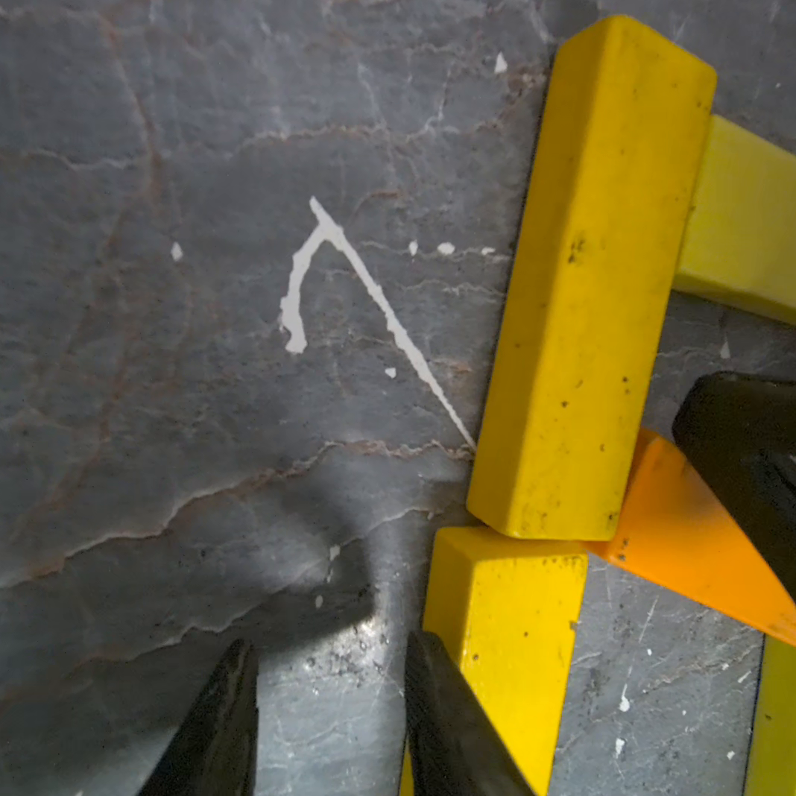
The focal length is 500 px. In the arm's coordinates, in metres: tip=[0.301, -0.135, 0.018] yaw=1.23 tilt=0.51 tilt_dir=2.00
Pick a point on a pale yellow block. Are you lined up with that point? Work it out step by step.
Pale yellow block: at (795, 243)
Spot straight below the gripper: (320, 656)
Gap right in the picture ≈ 0.108 m
Gap up in the picture ≈ 0.079 m
Picture right, in the arm's axes = (cos(yaw), sin(yaw)) = (cos(1.23), sin(1.23)) = (0.334, 0.942)
Picture up, in the arm's axes = (-sin(yaw), cos(yaw)) = (-0.942, 0.334)
Move = gap right × picture right + gap up × picture up = 0.108 × (0.334, 0.942) + 0.079 × (-0.942, 0.334) = (-0.038, 0.128) m
Goal = tip + move = (0.301, -0.135) + (-0.038, 0.128) = (0.263, -0.007) m
Length of the move = √((-0.038)² + 0.128²) = 0.134 m
Lined up (within 0.02 m)? 0.134 ≥ 0.02, so no
